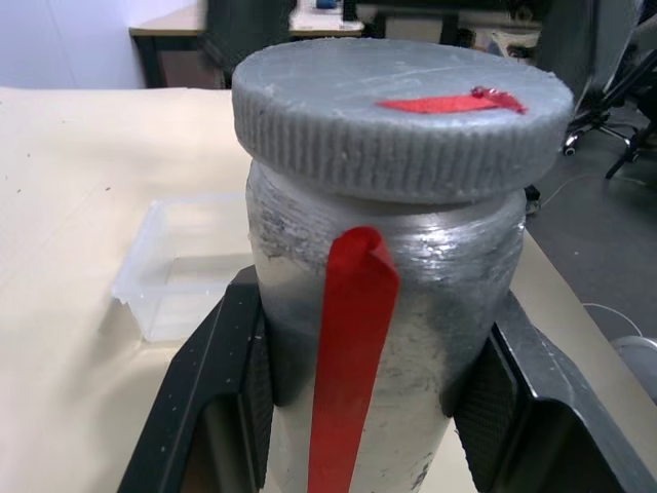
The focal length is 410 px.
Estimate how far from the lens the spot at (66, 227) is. 34.1 centimetres
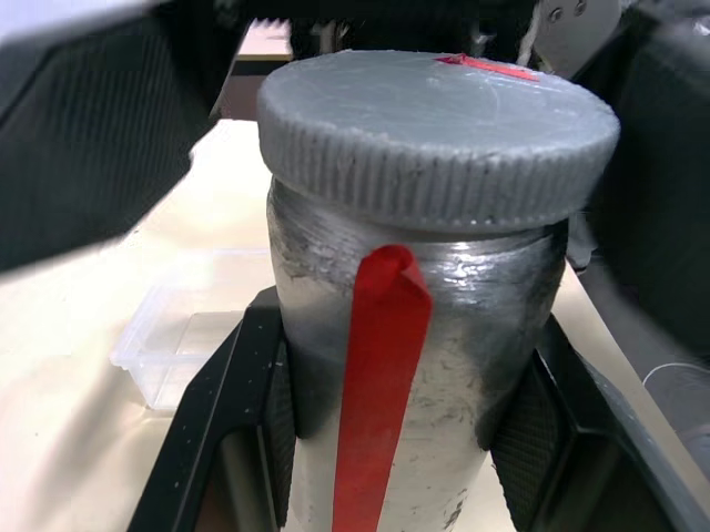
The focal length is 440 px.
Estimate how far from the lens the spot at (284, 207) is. 6.1 centimetres
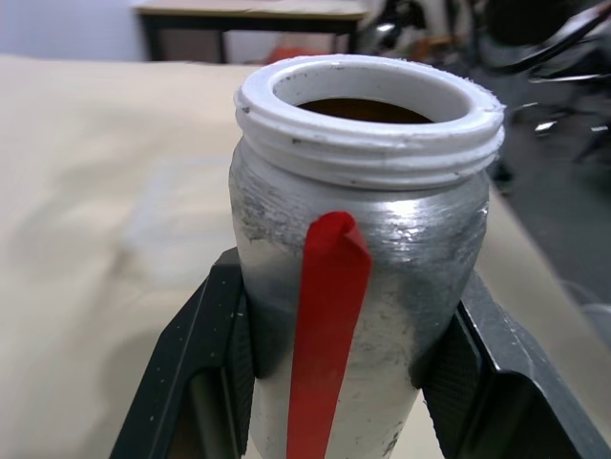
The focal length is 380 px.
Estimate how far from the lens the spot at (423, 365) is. 7.1 centimetres
